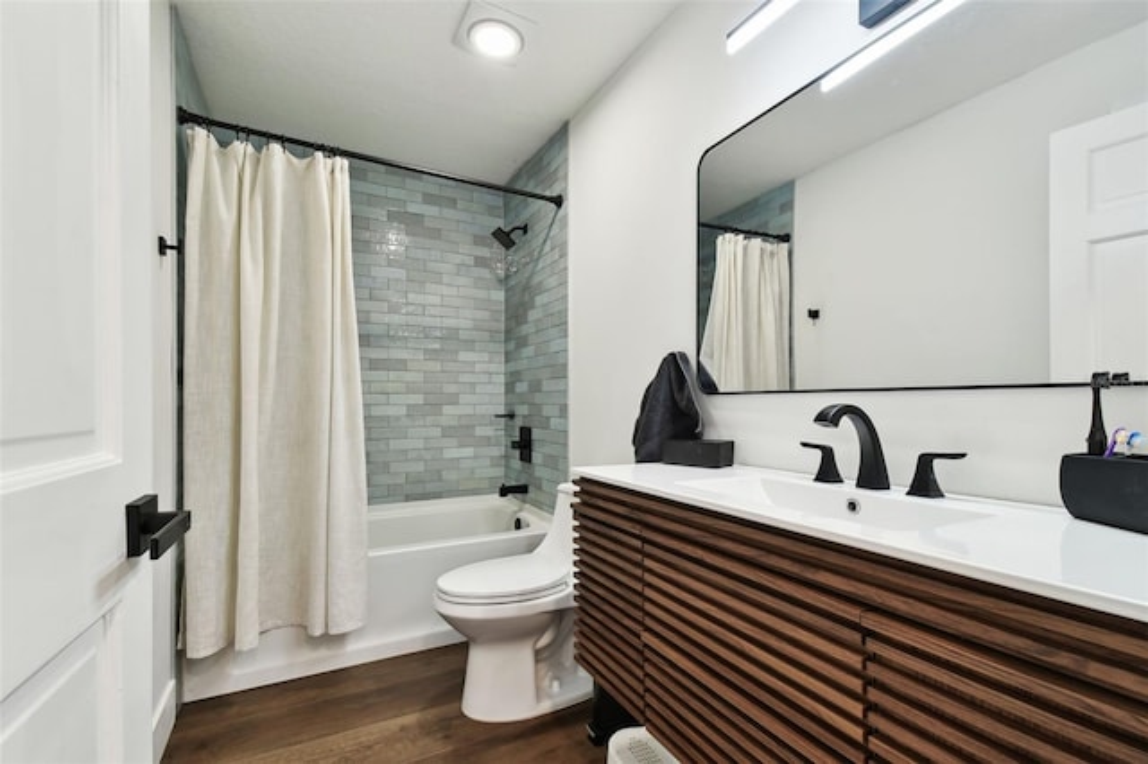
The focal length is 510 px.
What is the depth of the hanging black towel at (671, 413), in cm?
173.0
